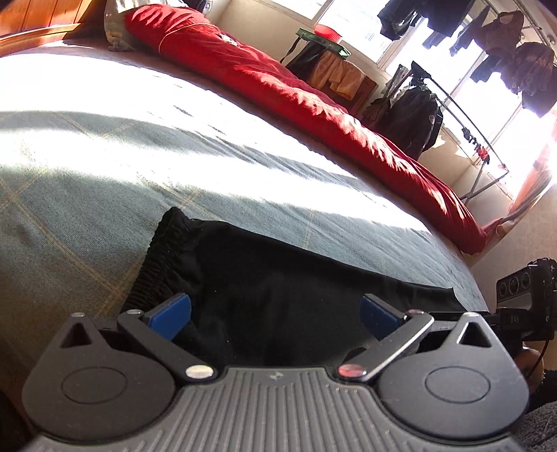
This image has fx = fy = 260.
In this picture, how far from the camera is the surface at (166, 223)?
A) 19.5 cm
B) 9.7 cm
A
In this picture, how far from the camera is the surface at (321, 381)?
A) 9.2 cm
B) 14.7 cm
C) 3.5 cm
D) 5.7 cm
D
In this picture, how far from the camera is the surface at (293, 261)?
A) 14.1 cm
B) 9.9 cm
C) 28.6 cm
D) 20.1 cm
C
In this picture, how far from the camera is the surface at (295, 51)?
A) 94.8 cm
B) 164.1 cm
B
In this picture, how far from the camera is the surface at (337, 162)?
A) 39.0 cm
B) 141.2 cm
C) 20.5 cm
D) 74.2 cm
D
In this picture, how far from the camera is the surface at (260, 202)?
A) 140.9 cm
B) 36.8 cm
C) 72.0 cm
B
